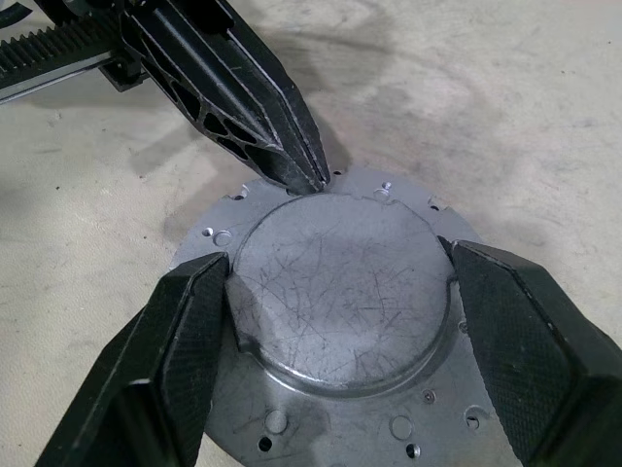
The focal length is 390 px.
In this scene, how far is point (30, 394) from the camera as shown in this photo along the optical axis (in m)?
0.118

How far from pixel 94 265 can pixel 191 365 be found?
9.0 cm

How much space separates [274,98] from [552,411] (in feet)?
0.321

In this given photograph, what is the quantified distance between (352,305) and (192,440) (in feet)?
0.145

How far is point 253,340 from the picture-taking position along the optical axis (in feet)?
0.290

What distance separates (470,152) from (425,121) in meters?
0.027

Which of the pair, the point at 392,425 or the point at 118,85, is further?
the point at 118,85

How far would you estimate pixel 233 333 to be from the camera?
0.093 m

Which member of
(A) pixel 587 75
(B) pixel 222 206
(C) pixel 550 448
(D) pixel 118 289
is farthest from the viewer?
(A) pixel 587 75

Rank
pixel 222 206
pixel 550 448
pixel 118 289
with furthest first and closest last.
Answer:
pixel 118 289
pixel 222 206
pixel 550 448

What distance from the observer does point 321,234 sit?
4.10 inches

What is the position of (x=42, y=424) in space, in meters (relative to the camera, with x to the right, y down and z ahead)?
(-0.078, 0.057, 0.114)

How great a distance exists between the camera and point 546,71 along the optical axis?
0.684ft

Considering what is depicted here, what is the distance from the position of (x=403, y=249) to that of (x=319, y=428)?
0.048 metres

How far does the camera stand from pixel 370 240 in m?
0.103

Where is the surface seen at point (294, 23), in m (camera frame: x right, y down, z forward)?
(-0.005, -0.123, 0.224)

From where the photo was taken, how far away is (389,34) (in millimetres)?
222

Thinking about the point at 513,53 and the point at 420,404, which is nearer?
the point at 420,404

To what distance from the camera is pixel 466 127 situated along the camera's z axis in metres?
0.184

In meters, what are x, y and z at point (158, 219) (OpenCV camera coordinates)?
(-0.058, -0.006, 0.152)

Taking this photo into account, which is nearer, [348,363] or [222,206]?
[348,363]

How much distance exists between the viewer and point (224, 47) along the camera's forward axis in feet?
0.359

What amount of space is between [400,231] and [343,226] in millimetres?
16
